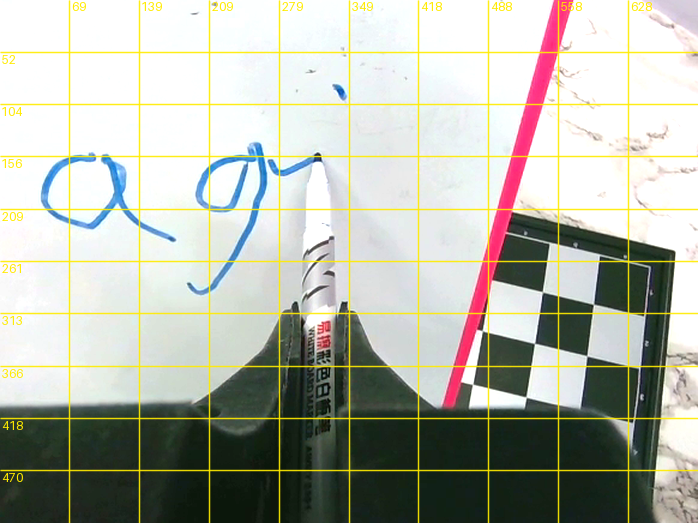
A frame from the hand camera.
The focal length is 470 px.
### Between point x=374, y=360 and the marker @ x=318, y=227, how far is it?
~5.4 cm

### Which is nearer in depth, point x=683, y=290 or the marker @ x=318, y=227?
The marker @ x=318, y=227 is closest.

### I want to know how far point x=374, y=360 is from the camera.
Around 10.4 cm.

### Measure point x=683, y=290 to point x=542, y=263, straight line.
My estimate is 11.6 cm.

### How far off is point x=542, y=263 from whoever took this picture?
It's about 32.6 cm away.

